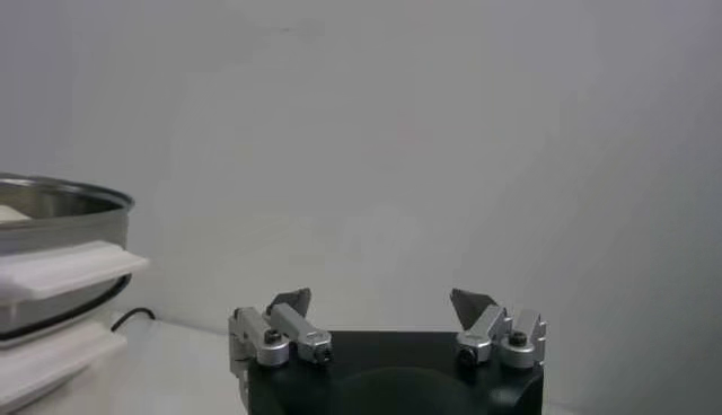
Can you tell me which is farther away, the point at (70, 159) or the point at (362, 244)? The point at (70, 159).
Depth reading at the point at (454, 385), in cm? 13.3cm.
Guess how far the point at (226, 219) is from the lens. [cm] 57.0cm.
Next, the distance between the point at (130, 255) and the point at (454, 385). [cm] 25.3cm.
What distance separates the point at (226, 219) from the point at (619, 158), in cm? 54.8cm.
What's the distance from my viewpoint to the point at (130, 255), in cm? 27.6cm.
Estimate how far from the lens the point at (604, 243) is. [cm] 48.0cm.
distance the point at (604, 243) and the point at (70, 159)
[cm] 81.9cm.
